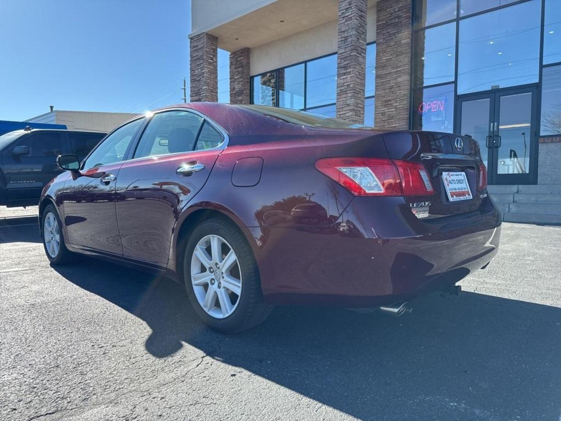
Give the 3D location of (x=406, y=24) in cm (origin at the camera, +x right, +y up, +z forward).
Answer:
(330, 486, 1080)

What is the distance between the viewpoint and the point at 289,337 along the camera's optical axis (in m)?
2.61

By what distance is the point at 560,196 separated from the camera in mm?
8094

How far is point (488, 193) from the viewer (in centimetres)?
305

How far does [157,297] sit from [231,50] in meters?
13.5

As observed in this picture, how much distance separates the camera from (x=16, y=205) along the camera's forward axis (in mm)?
8641

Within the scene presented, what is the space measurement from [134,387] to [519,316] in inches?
103

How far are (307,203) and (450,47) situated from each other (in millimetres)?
10460

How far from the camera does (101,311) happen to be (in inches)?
123

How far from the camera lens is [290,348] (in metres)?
2.45

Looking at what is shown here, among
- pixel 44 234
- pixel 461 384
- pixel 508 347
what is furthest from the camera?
pixel 44 234

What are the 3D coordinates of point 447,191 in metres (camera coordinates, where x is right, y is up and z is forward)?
(0.96, 0.11, 2.37)

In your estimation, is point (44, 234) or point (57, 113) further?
point (57, 113)

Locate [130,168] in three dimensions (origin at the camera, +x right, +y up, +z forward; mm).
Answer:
(-1216, 337, 3350)

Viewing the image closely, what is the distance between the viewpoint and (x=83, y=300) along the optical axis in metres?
3.39

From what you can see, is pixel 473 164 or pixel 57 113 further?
pixel 57 113

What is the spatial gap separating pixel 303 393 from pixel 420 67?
35.7 feet

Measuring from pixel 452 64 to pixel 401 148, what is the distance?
995cm

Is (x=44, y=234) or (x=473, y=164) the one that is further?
(x=44, y=234)

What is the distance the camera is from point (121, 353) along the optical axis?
7.89 ft

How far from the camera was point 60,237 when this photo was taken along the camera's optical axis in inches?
175

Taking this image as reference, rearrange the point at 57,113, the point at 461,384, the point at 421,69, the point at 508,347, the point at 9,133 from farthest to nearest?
the point at 57,113
the point at 421,69
the point at 9,133
the point at 508,347
the point at 461,384

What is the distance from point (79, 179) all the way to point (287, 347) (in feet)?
9.24
